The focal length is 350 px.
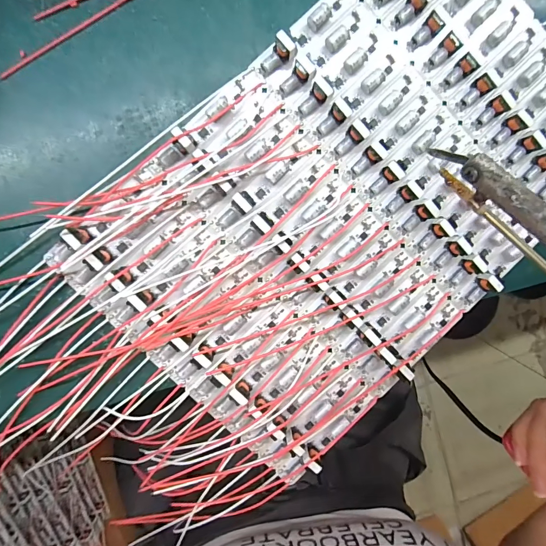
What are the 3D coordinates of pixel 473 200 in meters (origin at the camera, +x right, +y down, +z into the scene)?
(0.099, -0.036, 0.161)

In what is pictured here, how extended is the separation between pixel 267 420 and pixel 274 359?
3.4 cm

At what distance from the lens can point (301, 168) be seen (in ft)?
0.66

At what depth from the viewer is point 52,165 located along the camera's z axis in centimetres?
20.2

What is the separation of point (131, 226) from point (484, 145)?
0.21 meters

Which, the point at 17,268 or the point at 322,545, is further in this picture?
the point at 322,545

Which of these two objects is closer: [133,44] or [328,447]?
[133,44]

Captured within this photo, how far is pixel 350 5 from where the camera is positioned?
0.19 m

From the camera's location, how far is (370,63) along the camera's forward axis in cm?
19.4

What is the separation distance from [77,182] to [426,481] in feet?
3.81

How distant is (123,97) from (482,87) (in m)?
0.20

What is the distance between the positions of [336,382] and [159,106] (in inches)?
7.42

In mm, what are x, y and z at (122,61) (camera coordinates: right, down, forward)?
(-79, -114, 195)

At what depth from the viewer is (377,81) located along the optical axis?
0.19m

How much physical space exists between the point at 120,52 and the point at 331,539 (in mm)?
323

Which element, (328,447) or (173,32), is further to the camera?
(328,447)

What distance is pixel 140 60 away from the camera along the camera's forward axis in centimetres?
19.5

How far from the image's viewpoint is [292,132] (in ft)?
0.65

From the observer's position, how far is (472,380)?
3.193ft

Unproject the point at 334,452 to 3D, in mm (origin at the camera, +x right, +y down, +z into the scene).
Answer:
(61, 168, 338)

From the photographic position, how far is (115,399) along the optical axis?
21.8 cm
